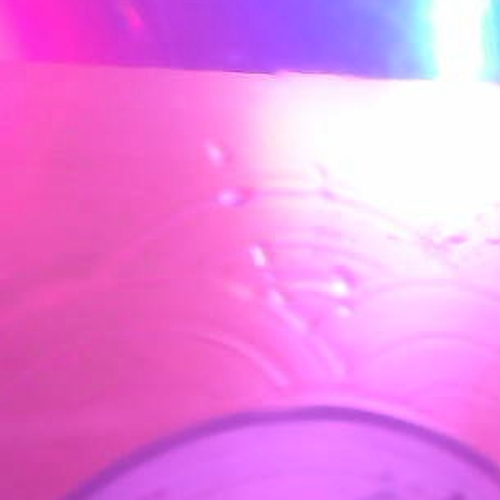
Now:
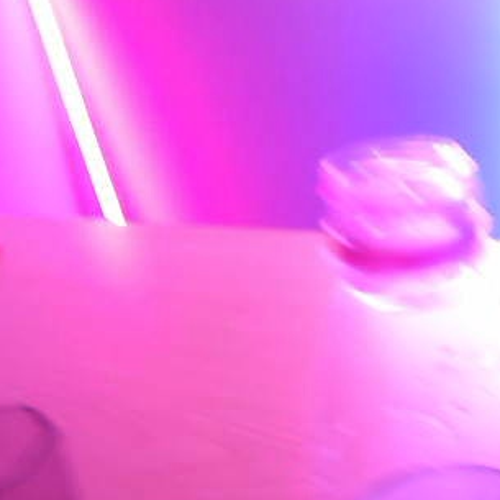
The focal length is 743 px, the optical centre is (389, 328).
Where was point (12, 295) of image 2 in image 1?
out of view
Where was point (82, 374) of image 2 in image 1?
out of view
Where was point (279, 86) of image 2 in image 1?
out of view
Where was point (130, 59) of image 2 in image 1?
out of view
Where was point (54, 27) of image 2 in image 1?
out of view
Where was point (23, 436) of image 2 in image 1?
out of view
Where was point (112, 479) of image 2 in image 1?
out of view
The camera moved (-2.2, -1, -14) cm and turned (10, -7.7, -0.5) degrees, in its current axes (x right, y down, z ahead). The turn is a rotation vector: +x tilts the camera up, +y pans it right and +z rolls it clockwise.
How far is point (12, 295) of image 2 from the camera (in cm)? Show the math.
Same point in image 1: out of view, so can't triangulate
Depth ~ 76.4 cm
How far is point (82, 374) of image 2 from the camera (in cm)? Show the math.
Same point in image 1: out of view, so can't triangulate
Depth ~ 58.7 cm
